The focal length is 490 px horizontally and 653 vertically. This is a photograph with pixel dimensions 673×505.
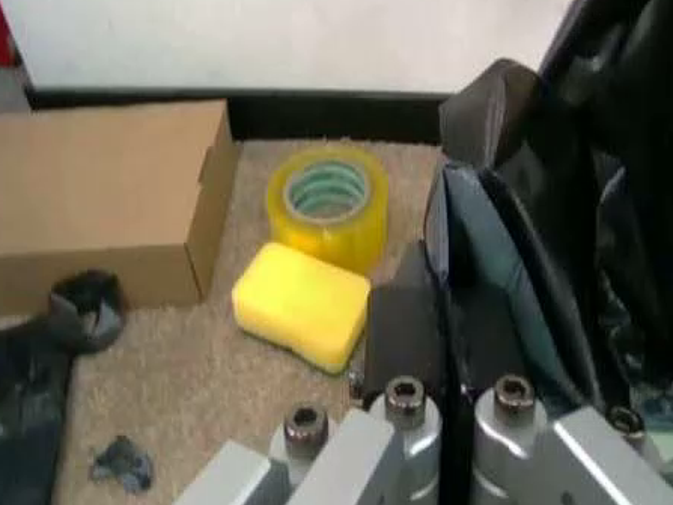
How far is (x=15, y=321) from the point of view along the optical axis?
0.39 m

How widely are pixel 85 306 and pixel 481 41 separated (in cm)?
38.2

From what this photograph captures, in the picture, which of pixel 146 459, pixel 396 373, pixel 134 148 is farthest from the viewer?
pixel 134 148

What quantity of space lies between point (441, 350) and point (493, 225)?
0.03 meters

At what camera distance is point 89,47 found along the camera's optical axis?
1.735 ft

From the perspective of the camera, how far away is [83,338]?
1.192 feet

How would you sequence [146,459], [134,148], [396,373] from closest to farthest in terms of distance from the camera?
[396,373] → [146,459] → [134,148]

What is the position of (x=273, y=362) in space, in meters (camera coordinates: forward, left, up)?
(0.354, 0.044, -0.059)

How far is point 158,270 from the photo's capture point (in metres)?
0.37

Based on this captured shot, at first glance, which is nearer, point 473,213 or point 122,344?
point 473,213

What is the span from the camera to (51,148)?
434 millimetres

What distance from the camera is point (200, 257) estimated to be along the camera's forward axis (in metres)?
0.39

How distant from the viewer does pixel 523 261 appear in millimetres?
123

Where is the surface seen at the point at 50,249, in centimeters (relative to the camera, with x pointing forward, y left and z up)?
(35.8, 19.7, 0.1)

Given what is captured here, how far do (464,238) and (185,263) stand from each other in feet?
0.93

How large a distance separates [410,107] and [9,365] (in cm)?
36.7

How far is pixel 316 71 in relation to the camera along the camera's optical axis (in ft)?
1.66

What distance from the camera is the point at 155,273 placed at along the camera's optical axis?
0.37 m

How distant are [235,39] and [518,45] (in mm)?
280

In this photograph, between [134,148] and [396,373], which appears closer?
[396,373]

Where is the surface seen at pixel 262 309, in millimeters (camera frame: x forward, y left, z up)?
(353, 51, -30)

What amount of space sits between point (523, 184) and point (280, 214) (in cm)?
29.6

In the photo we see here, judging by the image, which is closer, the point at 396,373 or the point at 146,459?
the point at 396,373
